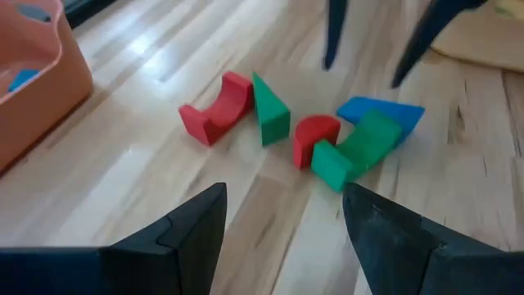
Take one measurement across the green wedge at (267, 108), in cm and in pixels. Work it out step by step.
Physical size ≈ 2.4 cm
Opposite edges: (255, 110), (286, 105)
Size in pixels = sqrt((286 - 255)^2 + (110 - 105)^2) = 31 px
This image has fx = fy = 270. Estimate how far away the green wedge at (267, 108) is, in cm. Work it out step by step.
Depth = focal length * physical size / size in pixels = 270 * 2.4 / 31 = 20.9 cm
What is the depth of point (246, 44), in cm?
30.9
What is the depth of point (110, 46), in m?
0.32
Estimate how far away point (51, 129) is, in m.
0.24
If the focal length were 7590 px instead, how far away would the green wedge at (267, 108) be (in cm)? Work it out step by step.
Depth = focal length * physical size / size in pixels = 7590 * 2.4 / 31 = 587.6 cm
